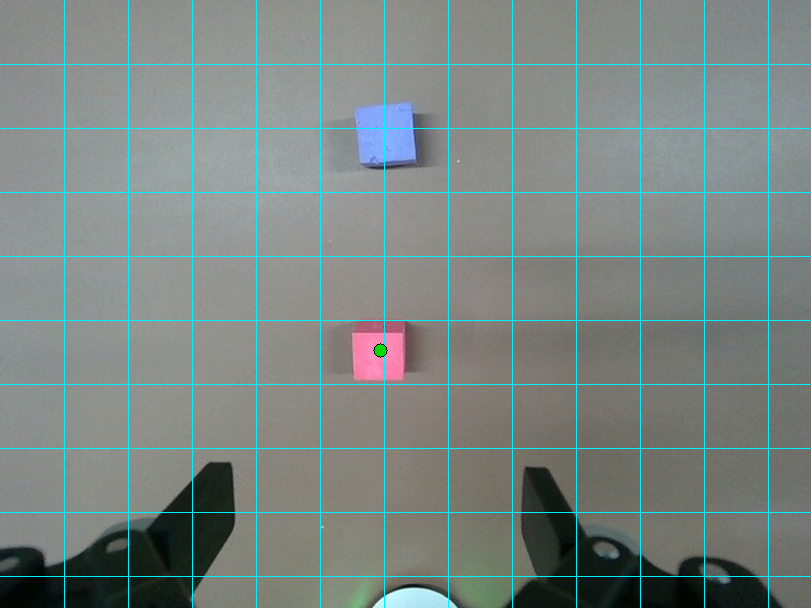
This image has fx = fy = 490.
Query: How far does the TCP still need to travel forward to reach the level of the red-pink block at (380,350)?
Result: ~40.9 centimetres
